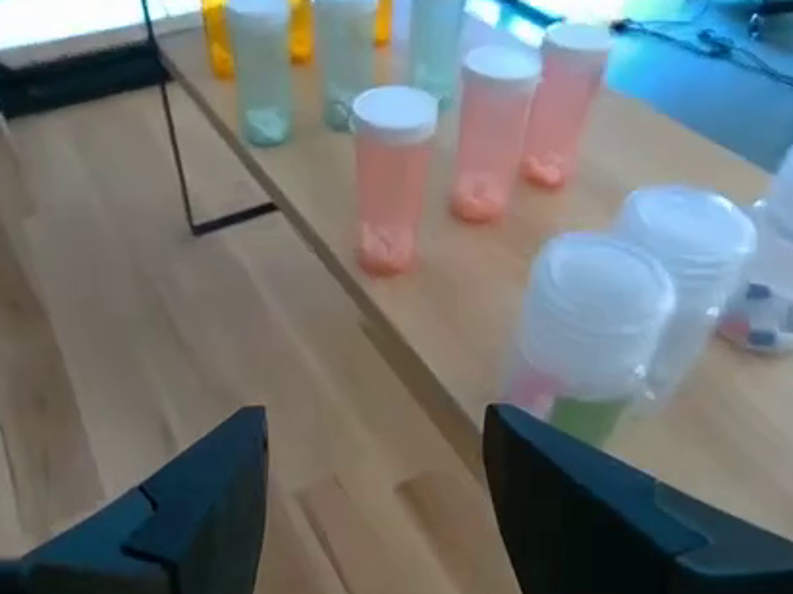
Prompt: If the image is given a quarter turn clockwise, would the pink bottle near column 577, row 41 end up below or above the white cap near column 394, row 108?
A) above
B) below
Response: B)

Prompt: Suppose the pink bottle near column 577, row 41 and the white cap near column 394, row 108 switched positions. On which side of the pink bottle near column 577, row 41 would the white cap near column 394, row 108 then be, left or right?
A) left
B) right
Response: B)

